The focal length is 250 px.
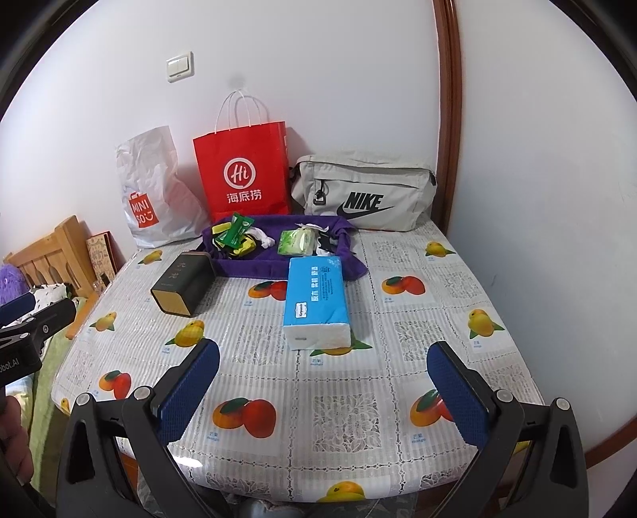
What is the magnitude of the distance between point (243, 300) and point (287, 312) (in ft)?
0.468

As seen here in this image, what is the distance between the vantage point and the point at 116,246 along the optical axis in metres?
0.754

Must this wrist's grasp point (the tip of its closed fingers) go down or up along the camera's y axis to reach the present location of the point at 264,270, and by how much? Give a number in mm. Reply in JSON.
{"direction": "up", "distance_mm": 38}

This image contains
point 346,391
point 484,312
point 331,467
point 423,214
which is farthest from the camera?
point 423,214

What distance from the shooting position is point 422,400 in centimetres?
26.2

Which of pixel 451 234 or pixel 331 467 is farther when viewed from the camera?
pixel 451 234

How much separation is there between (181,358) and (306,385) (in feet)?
0.659

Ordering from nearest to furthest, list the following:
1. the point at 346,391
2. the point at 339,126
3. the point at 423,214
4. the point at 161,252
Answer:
the point at 346,391, the point at 161,252, the point at 339,126, the point at 423,214

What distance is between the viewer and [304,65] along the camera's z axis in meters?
0.506

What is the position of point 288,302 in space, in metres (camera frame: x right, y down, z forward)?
(-0.050, 0.044, 0.341)

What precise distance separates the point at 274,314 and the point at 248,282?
10.6 centimetres

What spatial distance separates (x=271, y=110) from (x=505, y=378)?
80.7 centimetres

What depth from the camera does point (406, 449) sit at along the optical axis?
0.702 ft

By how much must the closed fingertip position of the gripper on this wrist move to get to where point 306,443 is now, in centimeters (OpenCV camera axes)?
(-2.1, 15.9, 10.1)

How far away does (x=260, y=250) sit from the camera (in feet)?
1.777

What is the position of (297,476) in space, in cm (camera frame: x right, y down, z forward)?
(-2.9, 22.3, 19.7)

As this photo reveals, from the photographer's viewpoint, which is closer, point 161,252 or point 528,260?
point 528,260

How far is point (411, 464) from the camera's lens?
19.8cm

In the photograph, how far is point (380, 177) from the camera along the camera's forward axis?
0.566 m

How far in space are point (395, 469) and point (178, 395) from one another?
25.3cm

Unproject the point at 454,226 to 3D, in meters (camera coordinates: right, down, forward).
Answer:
(0.440, -0.149, 0.736)

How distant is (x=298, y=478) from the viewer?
195 millimetres

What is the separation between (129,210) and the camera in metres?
0.516

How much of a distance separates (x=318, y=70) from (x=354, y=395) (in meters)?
0.759

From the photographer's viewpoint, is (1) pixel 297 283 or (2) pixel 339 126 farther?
(2) pixel 339 126

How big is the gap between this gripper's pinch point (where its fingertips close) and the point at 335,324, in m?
0.187

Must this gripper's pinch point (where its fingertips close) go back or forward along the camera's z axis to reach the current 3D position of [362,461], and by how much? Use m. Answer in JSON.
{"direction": "forward", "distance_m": 0.080}
